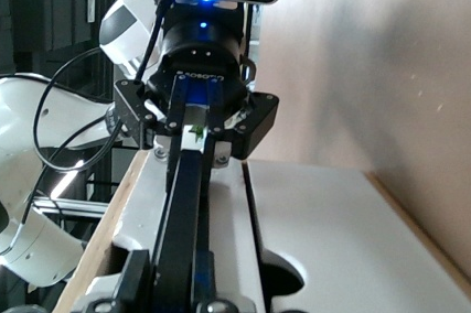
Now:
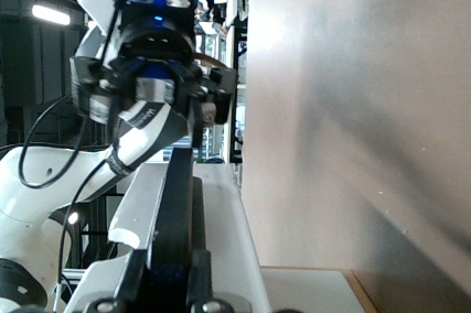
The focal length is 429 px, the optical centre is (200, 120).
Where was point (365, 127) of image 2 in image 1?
[401, 4]
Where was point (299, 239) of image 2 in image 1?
[310, 156]
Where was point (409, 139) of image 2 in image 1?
out of view
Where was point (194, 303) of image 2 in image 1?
on the gripper
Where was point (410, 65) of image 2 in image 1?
out of view
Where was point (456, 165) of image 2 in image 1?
out of view
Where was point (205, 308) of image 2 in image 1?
on the gripper
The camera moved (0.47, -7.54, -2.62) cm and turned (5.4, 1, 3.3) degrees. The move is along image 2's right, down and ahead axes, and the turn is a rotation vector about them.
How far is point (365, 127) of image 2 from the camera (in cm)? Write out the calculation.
Match in image 1: (401, 4)
Lens distortion: small
With the camera's turn undone = (401, 4) rotated by (-5.4, -1, -3.3) degrees = (382, 36)
Shift in y = 36 - 127 = -91 px
Pixels from centre = 36 - 120 = -84 px
Depth = (focal length × move down - pixels from centre × move ahead) / shift = (429 × (-7.54) - (-84) × (-2.62)) / (-91) = (-3234.66 - 220.08) / (-91) = -3454.74 / (-91) = 38.0 cm
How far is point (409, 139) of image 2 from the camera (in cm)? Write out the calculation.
Match in image 1: out of view, so can't triangulate
Estimated depth ≈ 29.5 cm
